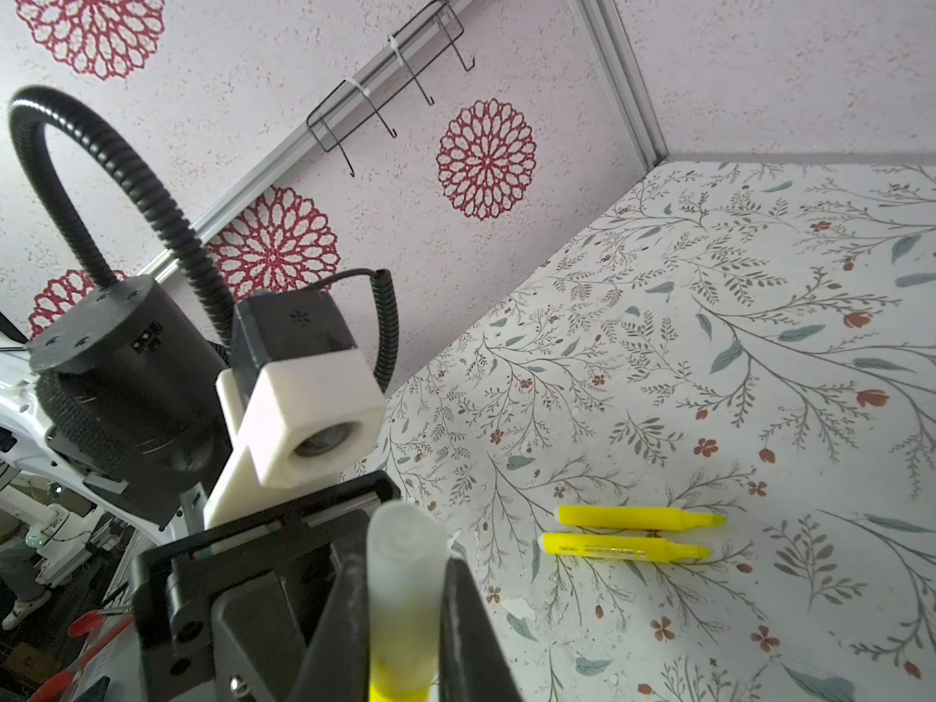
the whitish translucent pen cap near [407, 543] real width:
1.3 cm
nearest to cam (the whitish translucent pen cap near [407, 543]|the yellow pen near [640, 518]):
the whitish translucent pen cap
